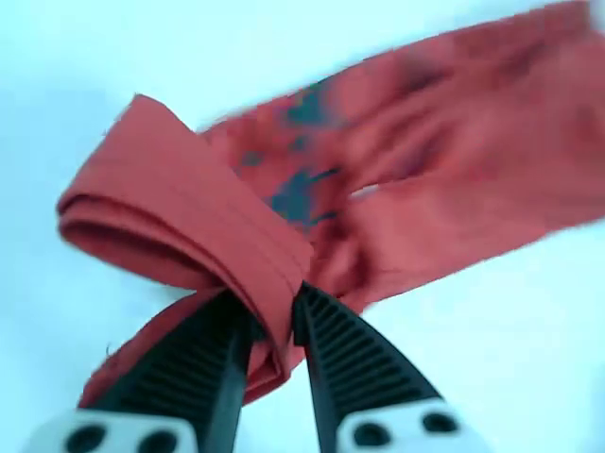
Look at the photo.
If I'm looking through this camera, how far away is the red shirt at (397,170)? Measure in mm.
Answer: Looks like 202 mm.
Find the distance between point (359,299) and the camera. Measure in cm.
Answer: It's about 21.1 cm away.
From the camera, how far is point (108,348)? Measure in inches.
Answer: 10.2 in, roughly.
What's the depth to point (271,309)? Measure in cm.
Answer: 12.1 cm, roughly.
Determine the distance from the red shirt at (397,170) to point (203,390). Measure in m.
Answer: 0.146 m
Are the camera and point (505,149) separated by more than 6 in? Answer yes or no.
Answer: Yes
